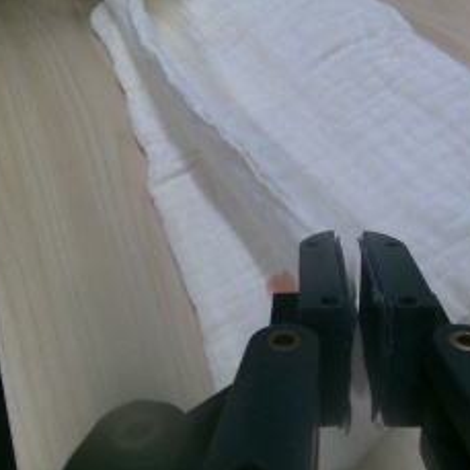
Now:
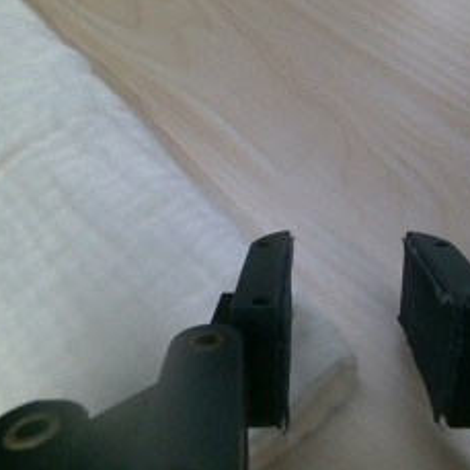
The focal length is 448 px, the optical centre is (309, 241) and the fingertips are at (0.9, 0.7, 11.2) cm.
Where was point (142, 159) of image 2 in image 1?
[448, 60]
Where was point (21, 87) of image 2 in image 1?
[333, 7]
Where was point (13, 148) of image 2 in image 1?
[336, 46]
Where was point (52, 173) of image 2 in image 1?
[375, 64]
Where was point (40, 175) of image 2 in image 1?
[363, 65]
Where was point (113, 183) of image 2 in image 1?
[427, 76]
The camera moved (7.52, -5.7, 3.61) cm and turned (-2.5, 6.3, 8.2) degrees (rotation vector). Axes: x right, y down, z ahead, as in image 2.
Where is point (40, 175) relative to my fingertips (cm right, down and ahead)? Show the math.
In image 1: (363, 65)
Lens distortion: small
With the camera's turn undone = (363, 65) rotated by (2.5, -6.3, -8.2) degrees = (287, 40)
Parallax in x = 287 - 40 = 247 px
Pixels from centre = 287 - 309 = -22 px
Depth = (focal length · move right - pixels from centre · move ahead) / parallax = (448 · 7.52 - (-22) · 3.61) / 247 = (3368.96 - (-79.42)) / 247 = 3448.38 / 247 = 14.0 cm
Right of the camera = (x - centre x) · depth / focal length = (40 - 309) · 14.0 / 448 = -8.4 cm
Down from the camera = (y - centre y) · depth / focal length = (175 - 241) · 14.0 / 448 = -2.1 cm
From the fingertips = (right, down, depth) - fingertips = (-8.4, -2.1, 14.0) - (0.9, 0.7, 11.2) = (-9.3, -2.8, 2.8) cm
Between the fingers? no
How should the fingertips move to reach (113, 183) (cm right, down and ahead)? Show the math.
In image 1: (427, 76)
Lens distortion: small
With the camera's turn undone = (427, 76) rotated by (2.5, -6.3, -8.2) degrees = (352, 45)
Parallax in x = 352 - 113 = 239 px
Pixels from centre = 352 - 309 = 43 px
Depth = (focal length · move right - pixels from centre · move ahead) / parallax = (448 · 7.52 - 43 · 3.61) / 239 = (3368.96 - 155.23) / 239 = 3213.73 / 239 = 13.4 cm
Right of the camera = (x - centre x) · depth / focal length = (113 - 309) · 13.4 / 448 = -5.9 cm
Down from the camera = (y - centre y) · depth / focal length = (183 - 241) · 13.4 / 448 = -1.7 cm
From the fingertips = (right, down, depth) - fingertips = (-5.9, -1.7, 13.4) - (0.9, 0.7, 11.2) = (-6.8, -2.4, 2.2) cm
Between the fingers? no
